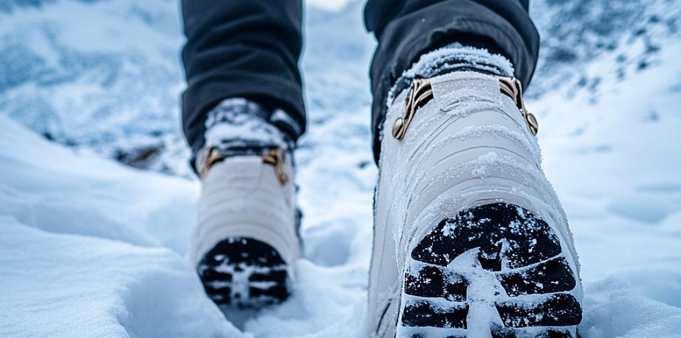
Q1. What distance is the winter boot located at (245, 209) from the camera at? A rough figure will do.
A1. 568 millimetres from the camera.

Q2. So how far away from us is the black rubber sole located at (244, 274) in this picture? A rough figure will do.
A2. About 553 millimetres from the camera.

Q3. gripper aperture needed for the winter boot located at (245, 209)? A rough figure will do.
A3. Around 98 millimetres across.

